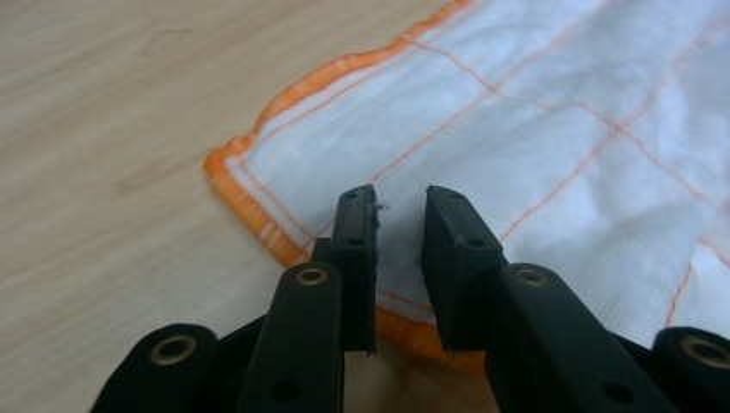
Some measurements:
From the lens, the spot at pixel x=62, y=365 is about 10.2 centimetres away.
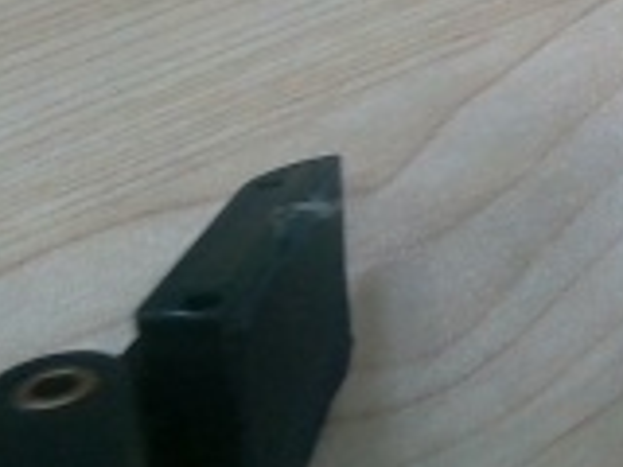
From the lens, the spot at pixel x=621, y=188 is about 11.1 centimetres away.
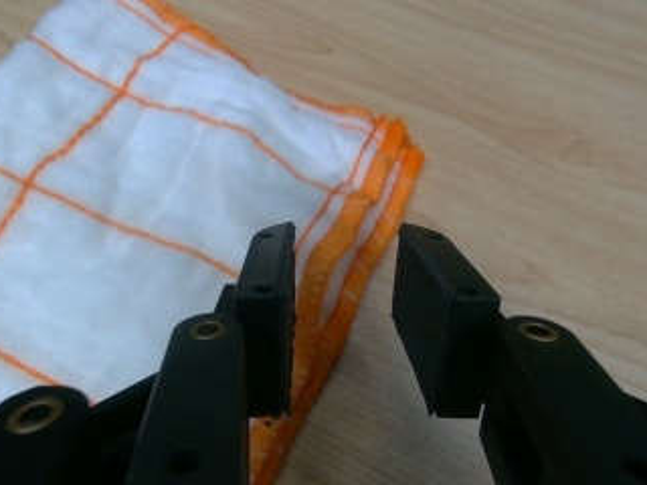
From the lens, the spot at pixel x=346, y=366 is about 12.2 centimetres away.
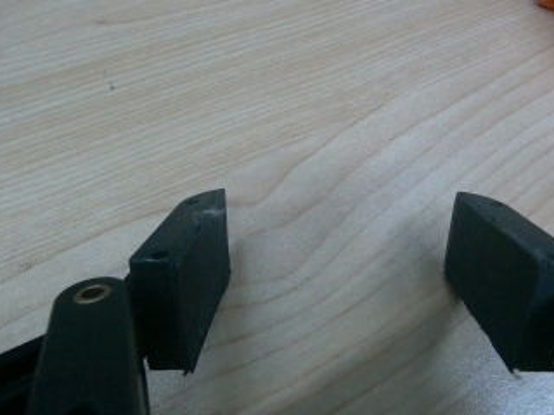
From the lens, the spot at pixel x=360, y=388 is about 9.1 centimetres away.
